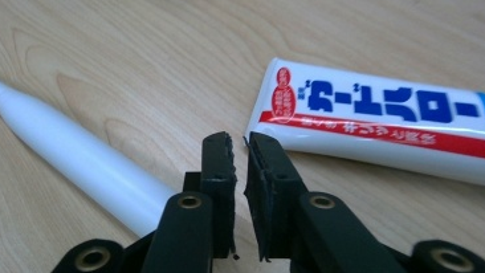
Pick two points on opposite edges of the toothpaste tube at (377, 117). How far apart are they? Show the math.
Actual size ≈ 4.2 cm
Opposite edges: (369, 161), (385, 78)
Size in pixels = √((385 - 369)² + (161 - 78)²) = 85 px
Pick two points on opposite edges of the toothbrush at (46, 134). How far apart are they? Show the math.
Actual size ≈ 2.4 cm
Opposite edges: (35, 150), (62, 114)
Size in pixels = √((62 - 35)² + (150 - 114)²) = 45 px
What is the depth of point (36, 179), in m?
0.158
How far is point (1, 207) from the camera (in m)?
0.151
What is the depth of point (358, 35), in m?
0.194
